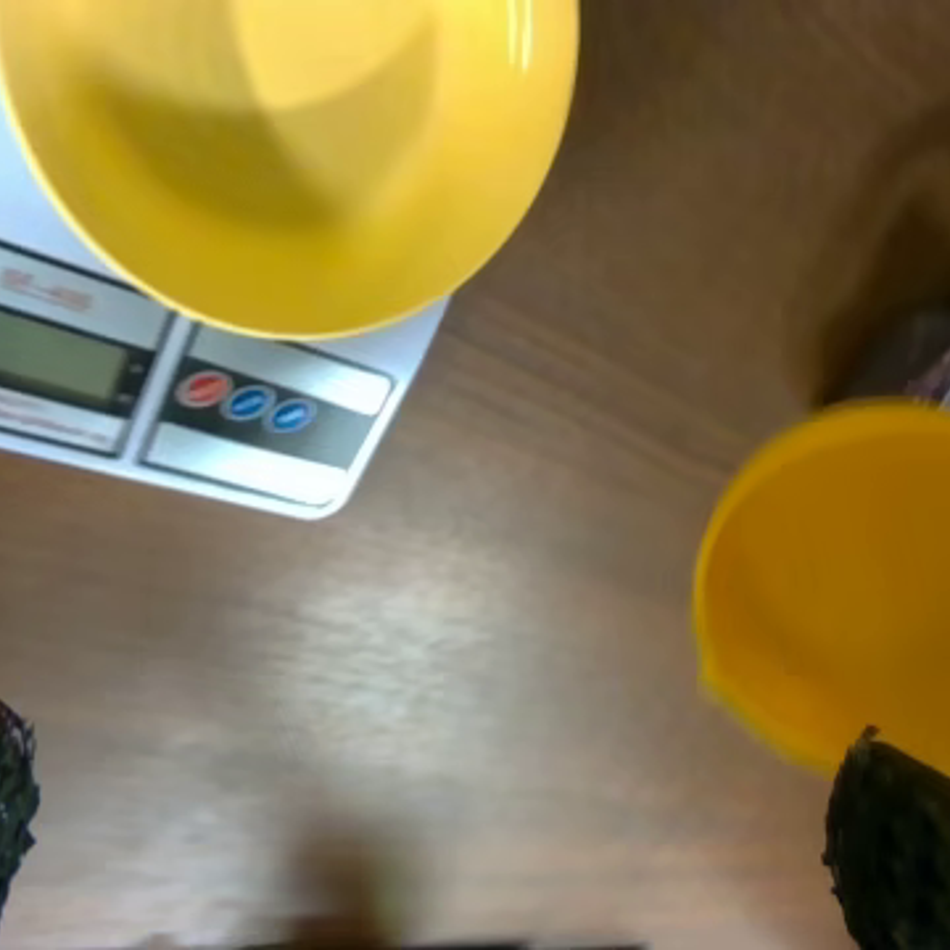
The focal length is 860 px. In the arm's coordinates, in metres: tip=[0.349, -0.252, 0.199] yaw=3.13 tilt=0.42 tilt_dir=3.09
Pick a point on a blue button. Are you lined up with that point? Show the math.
Blue button: at (294, 412)
Going straight down, the gripper lands at: (178, 322)
Gap right in the picture ~ 0.032 m
Gap up in the picture ~ -0.035 m
Picture right, in the arm's axes = (cos(yaw), sin(yaw)) = (cos(3.13), sin(3.13)) = (-1.000, 0.012)
Picture up, in the arm's axes = (-sin(yaw), cos(yaw)) = (-0.012, -1.000)
Move = gap right * picture right + gap up * picture up = 0.032 * (-1.000, 0.012) + (-0.035) * (-0.012, -1.000) = (-0.032, 0.035) m
Goal = tip + move = (0.349, -0.252) + (-0.032, 0.035) = (0.317, -0.217) m
Distance to move = sqrt((-0.032)**2 + 0.035**2) = 0.047 m
Lined up (within 0.02 m)? 0.047 >= 0.02, so no
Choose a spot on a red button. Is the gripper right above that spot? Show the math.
Red button: at (207, 386)
Going straight down, the gripper lands at: (178, 322)
Gap right in the picture ~ 0.006 m
Gap up in the picture ~ -0.022 m
Picture right, in the arm's axes = (cos(yaw), sin(yaw)) = (cos(3.13), sin(3.13)) = (-1.000, 0.012)
Picture up, in the arm's axes = (-sin(yaw), cos(yaw)) = (-0.012, -1.000)
Move = gap right * picture right + gap up * picture up = 0.006 * (-1.000, 0.012) + (-0.022) * (-0.012, -1.000) = (-0.006, 0.022) m
Goal = tip + move = (0.349, -0.252) + (-0.006, 0.022) = (0.343, -0.230) m
Distance to move = sqrt((-0.006)**2 + 0.022**2) = 0.023 m
Lined up (within 0.02 m)? 0.023 >= 0.02, so no
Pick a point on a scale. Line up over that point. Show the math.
Scale: at (17, 357)
Going straight down, the gripper lands at: (178, 322)
Gap right in the picture ~ -0.044 m
Gap up in the picture ~ -0.007 m
Picture right, in the arm's axes = (cos(yaw), sin(yaw)) = (cos(3.13), sin(3.13)) = (-1.000, 0.012)
Picture up, in the arm's axes = (-sin(yaw), cos(yaw)) = (-0.012, -1.000)
Move = gap right * picture right + gap up * picture up = -0.044 * (-1.000, 0.012) + (-0.007) * (-0.012, -1.000) = (0.044, 0.006) m
Goal = tip + move = (0.349, -0.252) + (0.044, 0.006) = (0.393, -0.246) m
Distance to move = sqrt(0.044**2 + 0.006**2) = 0.044 m
Lined up before moving (within 0.02 m)? 0.044 >= 0.02, so no
